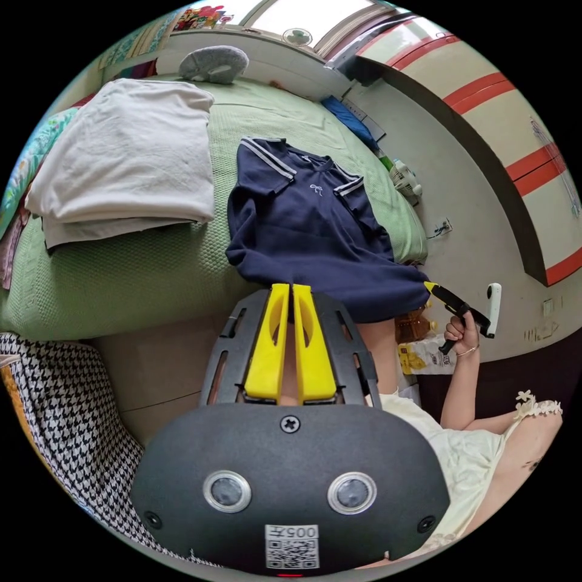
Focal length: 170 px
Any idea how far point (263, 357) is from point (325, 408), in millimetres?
36 millimetres.
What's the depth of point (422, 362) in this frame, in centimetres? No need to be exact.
108 centimetres.
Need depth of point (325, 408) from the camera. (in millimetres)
52 millimetres.
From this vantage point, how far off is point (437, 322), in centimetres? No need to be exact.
103 centimetres.
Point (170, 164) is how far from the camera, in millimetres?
150 millimetres.
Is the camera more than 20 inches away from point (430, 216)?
Yes.
